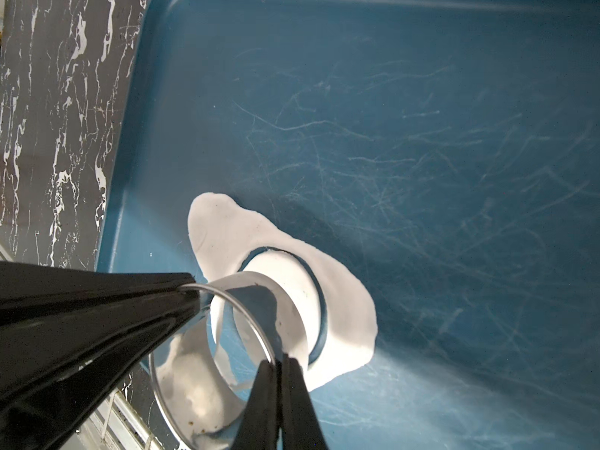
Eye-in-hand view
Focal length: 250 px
(1) Depth to the dough @ <228, 230>, please.
Solution: about 6.3 in
(2) What depth would a depth sensor at the camera report for the wrapper @ <282, 269>?
Solution: about 5.6 in
(3) Estimate depth: pixel <306, 329>.
Solution: about 5.4 in
(4) Can you measure pixel <306, 329> to the dough @ <228, 230>?
Solution: about 2.9 in
(5) Next: pixel <162, 95> or pixel <373, 72>, which is closer to the camera?
Solution: pixel <373, 72>
(6) Pixel <224, 253> or pixel <340, 383>, farther from camera?
Solution: pixel <224, 253>
(7) Checking: how far is the wrapper @ <282, 269> from pixel <224, 253>?
Solution: about 1.8 in
